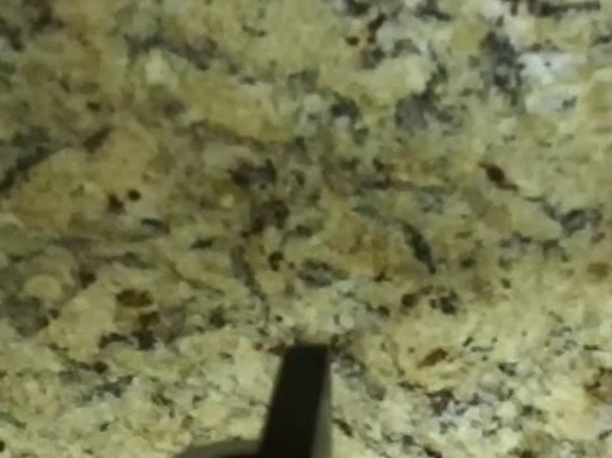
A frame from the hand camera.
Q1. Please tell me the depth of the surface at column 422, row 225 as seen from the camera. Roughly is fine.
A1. About 21 cm.

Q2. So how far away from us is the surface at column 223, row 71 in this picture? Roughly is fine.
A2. 20 cm from the camera.

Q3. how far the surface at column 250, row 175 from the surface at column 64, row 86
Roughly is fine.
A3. I get 4 cm.

